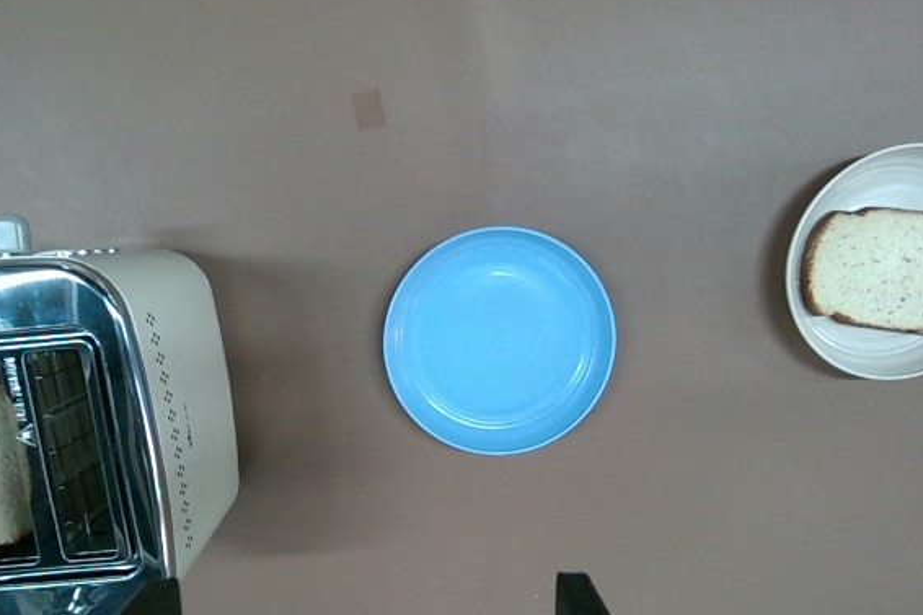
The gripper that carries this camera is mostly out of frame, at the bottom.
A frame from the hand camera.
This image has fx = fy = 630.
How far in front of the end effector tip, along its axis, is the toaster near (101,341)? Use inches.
~8.7 inches
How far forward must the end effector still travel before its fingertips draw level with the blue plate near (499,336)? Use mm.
~398 millimeters
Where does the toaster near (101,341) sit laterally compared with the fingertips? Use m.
left 0.179 meters
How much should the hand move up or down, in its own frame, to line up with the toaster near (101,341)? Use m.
up 0.047 meters
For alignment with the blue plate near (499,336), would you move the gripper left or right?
right
